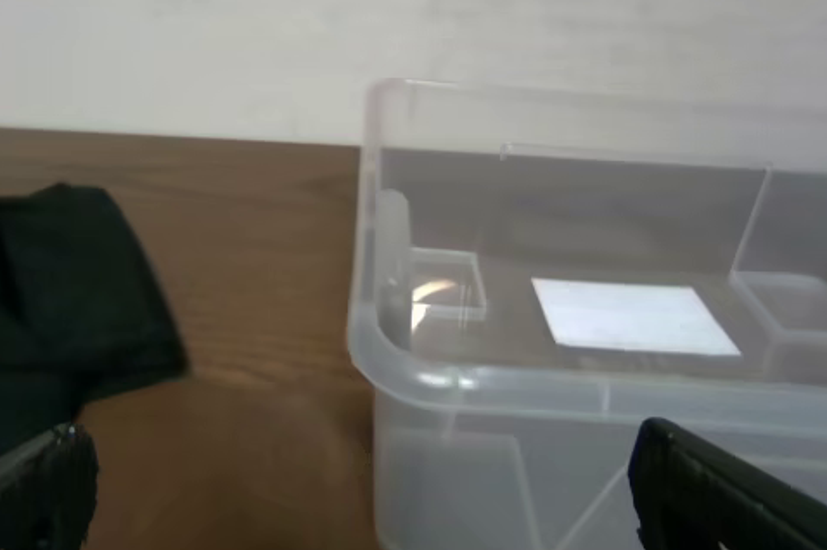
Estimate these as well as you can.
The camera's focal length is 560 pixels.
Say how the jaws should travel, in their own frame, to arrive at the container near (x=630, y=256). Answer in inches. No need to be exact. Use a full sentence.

It's 8 inches right, 5 inches down and 12 inches forward in the gripper's frame.

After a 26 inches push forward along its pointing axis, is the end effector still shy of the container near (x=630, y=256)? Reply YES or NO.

NO

